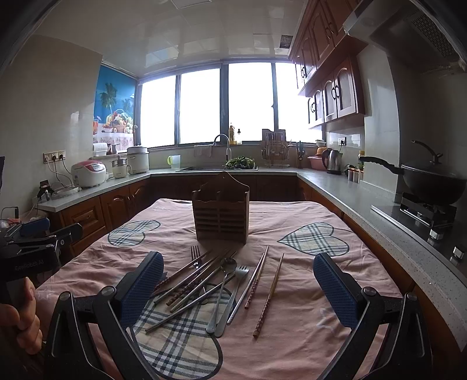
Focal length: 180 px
Give me the width of the slatted wooden utensil caddy near (x=221, y=215), please.

approximately 5.9 in

I need to know which of the steel spoon near (x=228, y=265) and the slatted wooden utensil caddy near (x=221, y=215) is farther from the camera.

the slatted wooden utensil caddy

